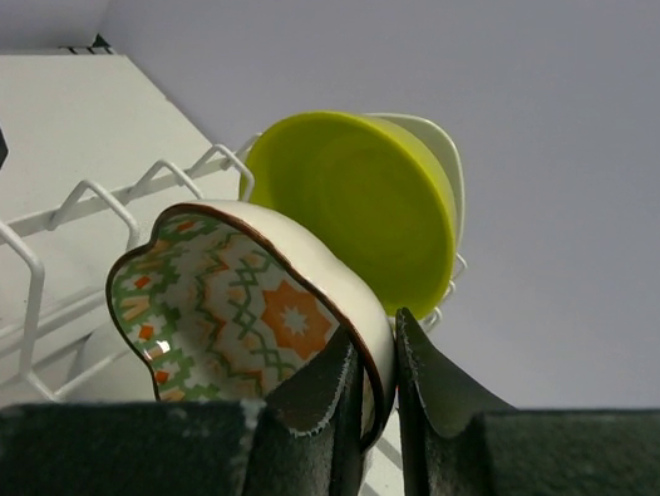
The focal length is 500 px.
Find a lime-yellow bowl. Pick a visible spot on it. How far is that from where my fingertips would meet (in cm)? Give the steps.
Where the fingertips would meet: at (380, 307), depth ≈ 14.9 cm
Lime-yellow bowl: at (355, 202), depth ≈ 26.5 cm
Forward = object depth - fingertip depth = 26.5 - 14.9 = 11.6 cm
Right of the fingertips ≈ -1.4 cm
Down from the fingertips ≈ -4.2 cm
Straight-line distance = sqrt(forward^2 + right^2 + down^2) = sqrt(11.6^2 + (-1.4)^2 + (-4.2)^2) = 12.4 cm
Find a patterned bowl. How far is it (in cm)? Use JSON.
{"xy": [244, 309], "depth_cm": 17.3}
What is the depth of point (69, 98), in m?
0.573
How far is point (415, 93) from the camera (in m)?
0.595
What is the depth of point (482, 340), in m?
0.684
